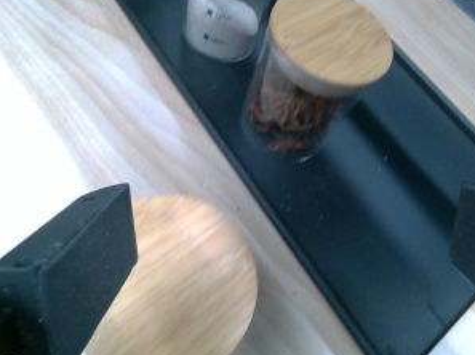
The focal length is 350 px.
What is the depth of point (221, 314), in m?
0.12
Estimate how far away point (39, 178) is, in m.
0.21
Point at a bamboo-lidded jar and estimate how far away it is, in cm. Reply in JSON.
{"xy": [325, 58], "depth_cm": 17.0}
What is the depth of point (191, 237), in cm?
13.4
